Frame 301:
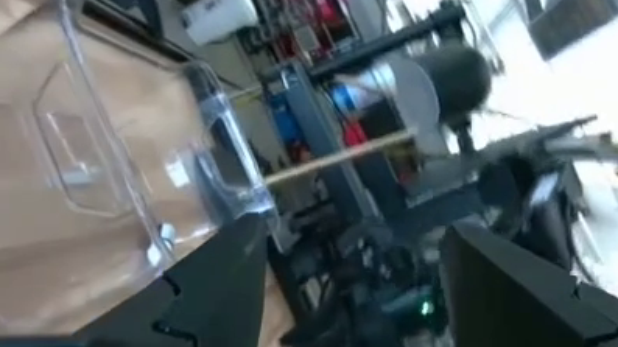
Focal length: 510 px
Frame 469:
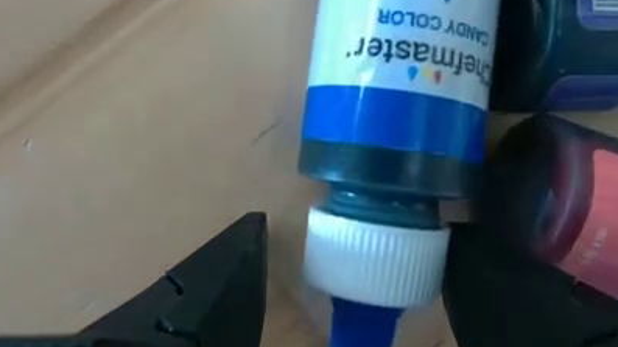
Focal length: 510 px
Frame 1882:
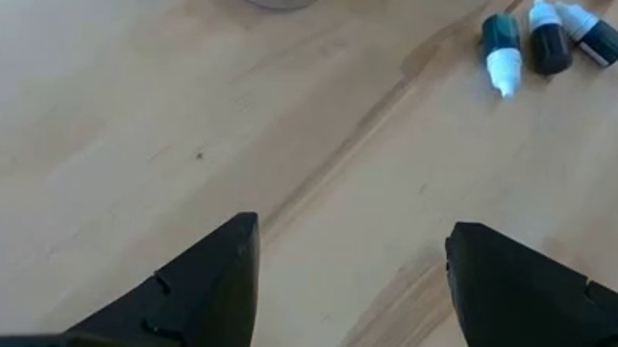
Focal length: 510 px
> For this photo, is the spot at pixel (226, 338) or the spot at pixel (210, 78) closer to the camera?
the spot at pixel (226, 338)
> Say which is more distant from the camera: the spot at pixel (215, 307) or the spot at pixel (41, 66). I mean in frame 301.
the spot at pixel (41, 66)
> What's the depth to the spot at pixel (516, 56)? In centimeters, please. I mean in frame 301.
434.8 centimetres
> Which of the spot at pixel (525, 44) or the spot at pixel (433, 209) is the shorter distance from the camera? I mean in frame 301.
the spot at pixel (433, 209)
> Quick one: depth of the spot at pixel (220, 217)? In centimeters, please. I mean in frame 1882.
21.3 centimetres
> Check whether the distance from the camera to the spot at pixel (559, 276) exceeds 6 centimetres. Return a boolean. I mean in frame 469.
true
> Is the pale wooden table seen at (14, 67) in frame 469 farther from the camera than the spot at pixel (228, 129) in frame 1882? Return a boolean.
false
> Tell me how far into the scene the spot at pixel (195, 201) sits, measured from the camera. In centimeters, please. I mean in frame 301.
43.3 centimetres
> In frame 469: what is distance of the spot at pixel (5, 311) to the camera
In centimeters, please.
10.6 centimetres
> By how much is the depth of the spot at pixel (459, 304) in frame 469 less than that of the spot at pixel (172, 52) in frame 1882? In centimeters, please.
14.3 centimetres
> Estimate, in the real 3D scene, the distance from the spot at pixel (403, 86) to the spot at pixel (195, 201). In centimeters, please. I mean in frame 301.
34.3 centimetres
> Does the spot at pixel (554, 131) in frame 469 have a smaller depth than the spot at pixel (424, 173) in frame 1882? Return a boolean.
true
